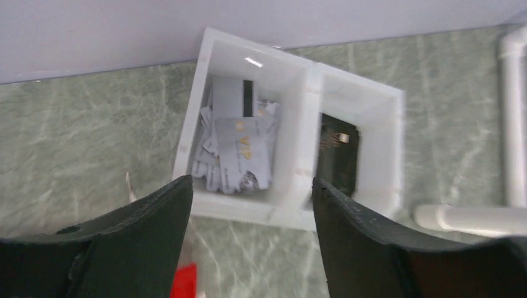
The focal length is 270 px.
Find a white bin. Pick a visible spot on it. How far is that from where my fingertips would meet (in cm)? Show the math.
Where the fingertips would meet: pixel (251, 182), depth: about 14.9 cm
White bin: pixel (299, 82), depth: about 29.7 cm
Ahead = object depth - fingertip depth = 29.7 - 14.9 = 14.8 cm
Right of the fingertips: about 4.6 cm
Down from the fingertips: about -9.3 cm
Distance = sqrt(ahead^2 + right^2 + down^2) = sqrt(14.8^2 + 4.6^2 + (-9.3)^2) = 18.1 cm
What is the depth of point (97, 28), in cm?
23.2
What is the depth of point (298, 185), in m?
0.267
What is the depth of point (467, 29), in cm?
50.8
